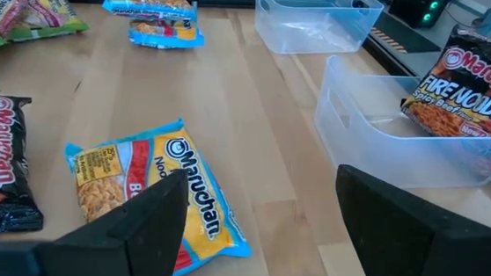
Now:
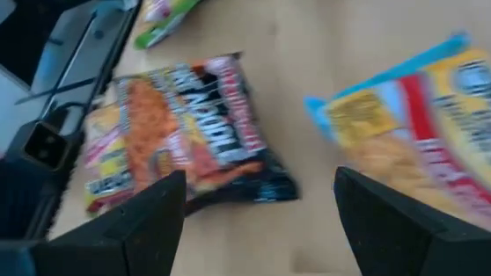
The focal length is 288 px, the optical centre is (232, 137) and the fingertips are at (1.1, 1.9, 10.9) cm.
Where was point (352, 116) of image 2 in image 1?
[94, 162]
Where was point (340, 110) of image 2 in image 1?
[88, 157]
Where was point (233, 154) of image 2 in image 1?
out of view
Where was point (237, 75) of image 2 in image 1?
[11, 116]
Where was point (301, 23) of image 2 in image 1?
[102, 88]
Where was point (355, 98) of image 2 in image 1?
[102, 149]
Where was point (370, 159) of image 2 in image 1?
[91, 194]
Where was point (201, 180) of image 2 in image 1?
out of view
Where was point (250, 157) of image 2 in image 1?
out of view
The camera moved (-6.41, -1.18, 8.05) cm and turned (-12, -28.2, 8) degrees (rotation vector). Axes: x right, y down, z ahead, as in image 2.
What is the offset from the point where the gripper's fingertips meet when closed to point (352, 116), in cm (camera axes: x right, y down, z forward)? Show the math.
Same point in image 1: (94, 162)
Lens distortion: small
Without the rotation = (94, 162) rotated by (12, 28.2, -8) degrees = (245, 109)
Shift in x = 245 - 352 = -107 px
Pixels from centre = 245 - 232 = 13 px
Depth = (focal length × move right - pixels from centre × move ahead) / shift = (288 × (-6.41) - 13 × 8.05) / (-107) = (-1846.08 - 104.65) / (-107) = -1950.73 / (-107) = 18.2 cm
Right of the camera = (x - centre x) × depth / focal length = (352 - 232) × 18.2 / 288 = 7.6 cm
Down from the camera = (y - centre y) × depth / focal length = (116 - 137) × 18.2 / 288 = -1.3 cm
Offset = (right, down, depth) - fingertips = (7.6, -1.3, 18.2) - (1.1, 1.9, 10.9) = (6.5, -3.2, 7.3) cm
Between the fingers? no
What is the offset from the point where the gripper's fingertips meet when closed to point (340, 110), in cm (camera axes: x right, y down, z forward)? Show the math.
Same point in image 1: (88, 157)
Lens distortion: small
Without the rotation = (88, 157) rotated by (12, 28.2, -8) degrees = (240, 105)
Shift in x = 240 - 340 = -100 px
Pixels from centre = 240 - 232 = 8 px
Depth = (focal length × move right - pixels from centre × move ahead) / shift = (288 × (-6.41) - 8 × 8.05) / (-100) = (-1846.08 - 64.4) / (-100) = -1910.48 / (-100) = 19.1 cm
Right of the camera = (x - centre x) × depth / focal length = (340 - 232) × 19.1 / 288 = 7.2 cm
Down from the camera = (y - centre y) × depth / focal length = (110 - 137) × 19.1 / 288 = -1.8 cm
Offset = (right, down, depth) - fingertips = (7.2, -1.8, 19.1) - (1.1, 1.9, 10.9) = (6.1, -3.7, 8.2) cm
Between the fingers? no
